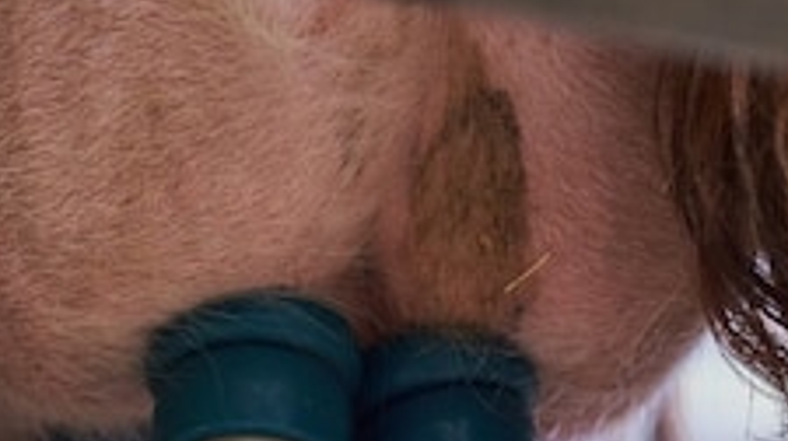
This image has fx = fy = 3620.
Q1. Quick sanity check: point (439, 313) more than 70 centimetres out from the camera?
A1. yep

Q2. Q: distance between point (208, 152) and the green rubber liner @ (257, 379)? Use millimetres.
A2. 65 millimetres

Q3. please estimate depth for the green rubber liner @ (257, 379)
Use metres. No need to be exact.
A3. 1.01 metres

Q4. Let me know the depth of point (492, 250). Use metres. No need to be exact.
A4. 1.02 metres

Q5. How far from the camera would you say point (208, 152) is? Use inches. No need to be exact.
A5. 39 inches

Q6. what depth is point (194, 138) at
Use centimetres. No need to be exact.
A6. 99 centimetres

